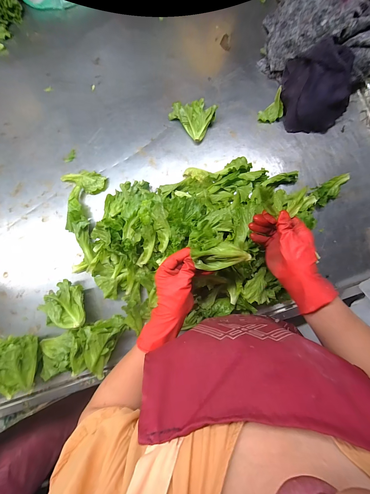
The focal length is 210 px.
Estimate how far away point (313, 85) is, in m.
0.409
